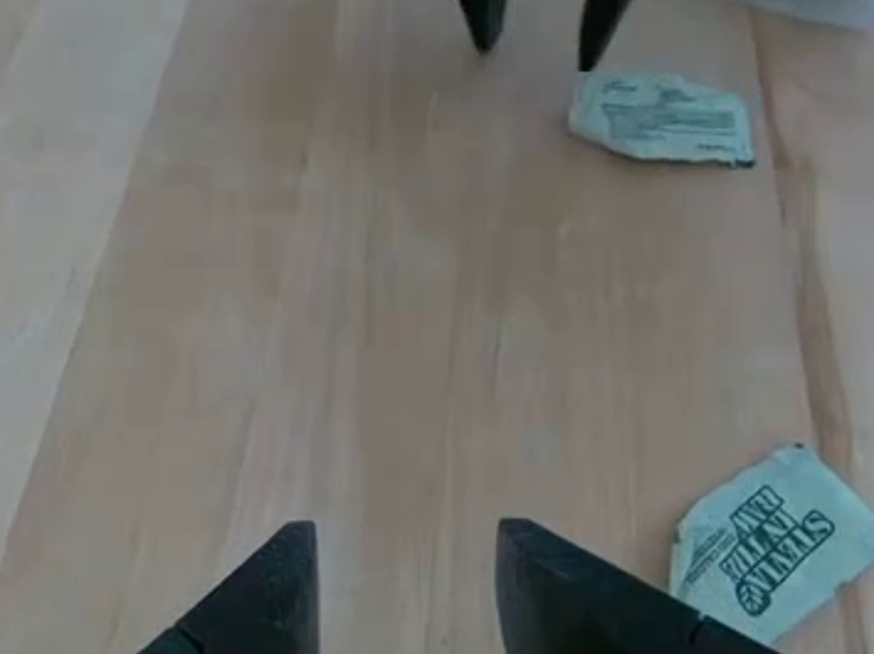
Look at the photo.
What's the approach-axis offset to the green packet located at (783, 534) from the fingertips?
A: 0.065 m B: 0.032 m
A
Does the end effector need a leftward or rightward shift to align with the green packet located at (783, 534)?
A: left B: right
B
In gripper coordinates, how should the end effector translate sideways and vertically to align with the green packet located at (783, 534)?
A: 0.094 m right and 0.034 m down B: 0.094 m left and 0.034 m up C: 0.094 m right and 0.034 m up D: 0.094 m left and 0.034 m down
A
